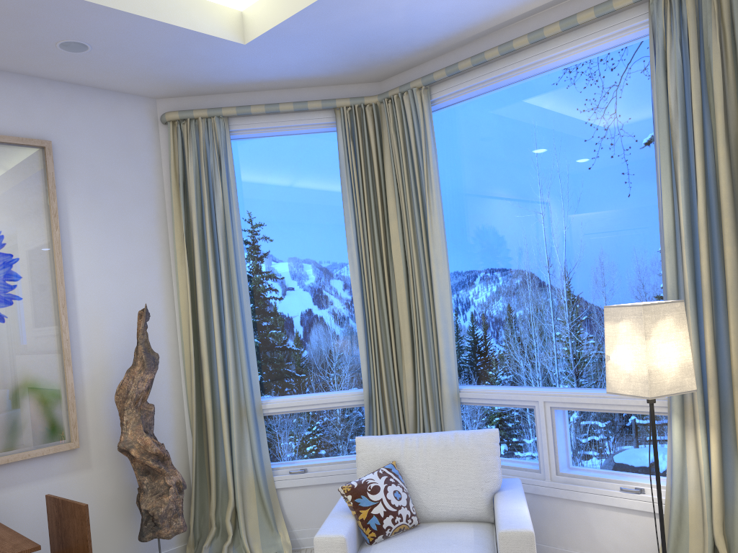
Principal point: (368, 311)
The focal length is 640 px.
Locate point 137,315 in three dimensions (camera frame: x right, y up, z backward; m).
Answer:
(-1.20, -0.02, -3.30)

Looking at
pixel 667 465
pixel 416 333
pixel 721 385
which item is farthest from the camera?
pixel 416 333

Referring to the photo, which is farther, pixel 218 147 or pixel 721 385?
pixel 218 147

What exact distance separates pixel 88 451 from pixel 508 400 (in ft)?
6.70

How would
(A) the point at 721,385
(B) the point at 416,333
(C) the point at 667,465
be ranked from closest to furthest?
1. (A) the point at 721,385
2. (C) the point at 667,465
3. (B) the point at 416,333

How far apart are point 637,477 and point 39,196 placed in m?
2.95

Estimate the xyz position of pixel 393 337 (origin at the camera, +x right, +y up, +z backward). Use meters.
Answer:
(0.13, -0.14, -3.46)

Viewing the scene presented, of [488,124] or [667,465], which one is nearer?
[667,465]

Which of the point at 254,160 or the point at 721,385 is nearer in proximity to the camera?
the point at 721,385

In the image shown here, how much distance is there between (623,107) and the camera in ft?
8.73

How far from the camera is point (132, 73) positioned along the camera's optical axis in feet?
10.1

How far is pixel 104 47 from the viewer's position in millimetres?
2771

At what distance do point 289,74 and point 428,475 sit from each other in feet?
6.88

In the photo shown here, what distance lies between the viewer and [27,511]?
288 centimetres

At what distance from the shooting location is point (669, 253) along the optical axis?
242 cm

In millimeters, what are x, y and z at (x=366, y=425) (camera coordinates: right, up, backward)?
(-14, -616, -3431)

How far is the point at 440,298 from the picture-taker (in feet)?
10.6

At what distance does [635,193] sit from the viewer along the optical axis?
2.65 meters

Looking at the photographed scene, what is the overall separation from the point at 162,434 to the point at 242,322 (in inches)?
28.4

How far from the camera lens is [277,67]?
10.4ft

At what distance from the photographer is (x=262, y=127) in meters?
3.46

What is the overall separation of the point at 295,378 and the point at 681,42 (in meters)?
2.40

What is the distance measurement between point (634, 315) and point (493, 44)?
5.04 feet
